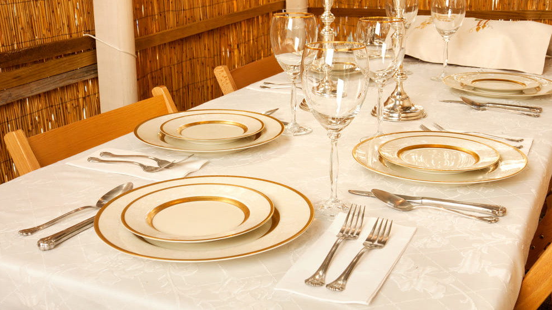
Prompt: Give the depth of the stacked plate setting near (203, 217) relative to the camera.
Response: About 1211 millimeters.

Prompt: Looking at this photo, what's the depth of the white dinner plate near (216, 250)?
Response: About 1128 millimeters.

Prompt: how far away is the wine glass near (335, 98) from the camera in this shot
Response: About 1188 millimeters.

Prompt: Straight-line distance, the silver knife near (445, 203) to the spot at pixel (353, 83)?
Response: About 231 millimeters.

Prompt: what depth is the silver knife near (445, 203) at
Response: About 1281 millimeters.

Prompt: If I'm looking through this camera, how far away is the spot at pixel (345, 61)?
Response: About 1188 millimeters.

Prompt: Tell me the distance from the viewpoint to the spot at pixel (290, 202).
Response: About 1246 millimeters.

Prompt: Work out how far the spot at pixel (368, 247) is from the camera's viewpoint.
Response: About 1159 millimeters.

